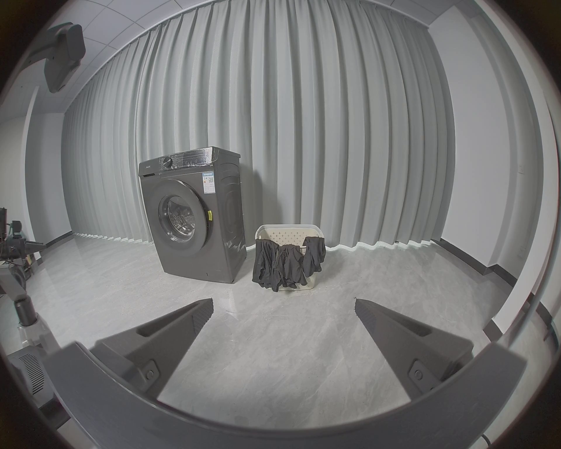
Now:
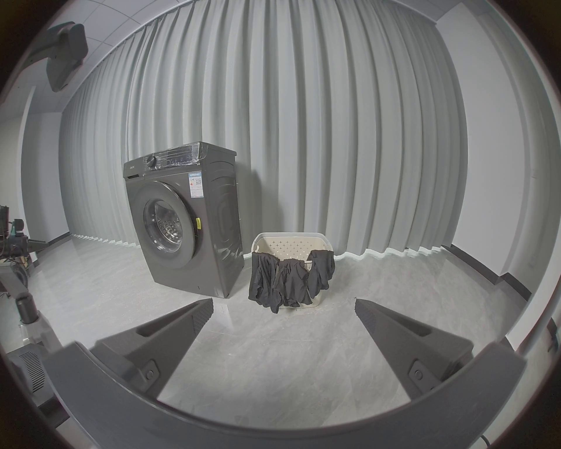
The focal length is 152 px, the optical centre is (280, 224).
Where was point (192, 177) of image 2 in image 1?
[205, 176]
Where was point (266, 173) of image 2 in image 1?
[266, 173]
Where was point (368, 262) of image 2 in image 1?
[359, 253]
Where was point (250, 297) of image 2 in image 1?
[253, 279]
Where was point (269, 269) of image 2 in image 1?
[270, 253]
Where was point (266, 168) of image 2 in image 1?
[267, 169]
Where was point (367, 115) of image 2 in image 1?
[357, 120]
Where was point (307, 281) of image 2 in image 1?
[303, 263]
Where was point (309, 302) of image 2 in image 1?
[305, 282]
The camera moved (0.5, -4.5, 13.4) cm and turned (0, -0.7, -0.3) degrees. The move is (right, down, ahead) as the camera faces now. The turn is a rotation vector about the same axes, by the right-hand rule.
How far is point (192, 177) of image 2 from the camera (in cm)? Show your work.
In image 1: (205, 176)
Lens distortion: too large to triangulate
Estimated depth ≈ 58.3 cm
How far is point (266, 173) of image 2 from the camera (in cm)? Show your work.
In image 1: (266, 173)
Lens distortion: small
Without the rotation = (266, 173) rotated by (0, 0.7, 0.3) degrees = (268, 173)
Shift in x = 268 − 266 = 2 px, too small to triangulate
Estimated depth ≈ 106.8 cm
